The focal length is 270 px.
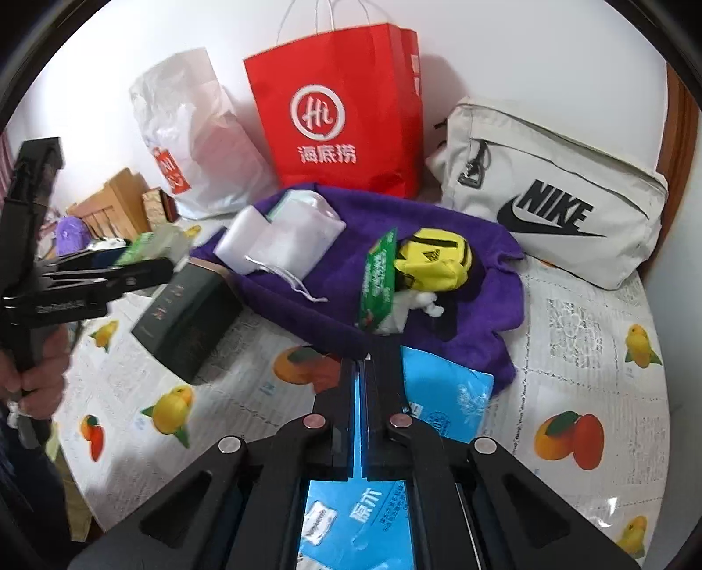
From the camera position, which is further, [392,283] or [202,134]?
[202,134]

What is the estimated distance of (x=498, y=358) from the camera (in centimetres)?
18.9

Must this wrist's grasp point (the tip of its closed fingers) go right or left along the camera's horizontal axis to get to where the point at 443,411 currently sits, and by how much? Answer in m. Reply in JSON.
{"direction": "right", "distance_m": 0.050}

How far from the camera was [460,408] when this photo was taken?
0.144 m

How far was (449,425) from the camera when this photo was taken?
138 mm

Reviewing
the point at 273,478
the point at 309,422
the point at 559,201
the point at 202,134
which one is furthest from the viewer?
the point at 202,134

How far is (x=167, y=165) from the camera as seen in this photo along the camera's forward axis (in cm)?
33.7

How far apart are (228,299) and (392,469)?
0.255 metres

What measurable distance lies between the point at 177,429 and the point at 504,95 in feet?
2.011

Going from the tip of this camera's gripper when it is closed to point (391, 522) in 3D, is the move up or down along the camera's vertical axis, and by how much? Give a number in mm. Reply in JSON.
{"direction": "down", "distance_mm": 83}

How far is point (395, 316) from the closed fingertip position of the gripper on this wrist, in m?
0.114

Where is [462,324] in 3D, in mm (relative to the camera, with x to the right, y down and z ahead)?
(98, 24, 235)

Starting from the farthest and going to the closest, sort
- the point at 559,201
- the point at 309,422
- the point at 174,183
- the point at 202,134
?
the point at 174,183, the point at 202,134, the point at 559,201, the point at 309,422

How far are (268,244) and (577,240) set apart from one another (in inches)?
14.59

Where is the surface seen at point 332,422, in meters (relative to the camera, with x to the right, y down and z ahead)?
(-0.008, 0.039, 0.080)

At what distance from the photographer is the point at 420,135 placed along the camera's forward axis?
0.348m

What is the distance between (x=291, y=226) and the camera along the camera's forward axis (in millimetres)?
312

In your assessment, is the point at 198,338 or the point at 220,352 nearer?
the point at 198,338

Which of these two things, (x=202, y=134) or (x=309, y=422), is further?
(x=202, y=134)

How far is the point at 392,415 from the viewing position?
7.9 cm

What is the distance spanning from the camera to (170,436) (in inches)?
7.86

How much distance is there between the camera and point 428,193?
416mm

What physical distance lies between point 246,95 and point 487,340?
0.590 meters

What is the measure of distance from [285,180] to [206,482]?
46.1cm

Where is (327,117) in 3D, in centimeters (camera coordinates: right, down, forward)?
(-4.0, -24.1, 30.1)

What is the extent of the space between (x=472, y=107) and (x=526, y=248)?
0.194 meters

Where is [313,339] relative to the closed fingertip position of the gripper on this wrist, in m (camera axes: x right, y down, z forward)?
(-0.042, 0.002, 0.121)
